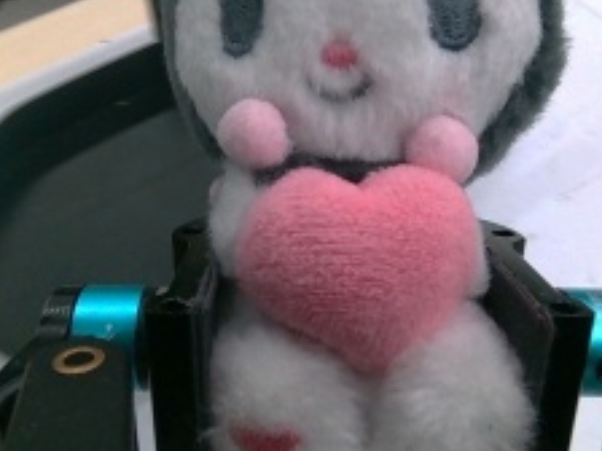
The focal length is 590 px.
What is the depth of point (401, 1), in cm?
6.2
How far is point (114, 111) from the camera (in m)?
0.33
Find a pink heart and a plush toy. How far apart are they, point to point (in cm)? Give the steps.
Pink heart: pixel (358, 259), depth ≈ 5.6 cm
Plush toy: pixel (361, 25), depth ≈ 6.2 cm
Gap across the image ≈ 2.5 cm
Depth gap = 6.2 - 5.6 = 0.6 cm
Distance = √(gap across the image² + depth gap²) = √(2.5² + 0.6²) = 2.6 cm
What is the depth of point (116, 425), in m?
0.06
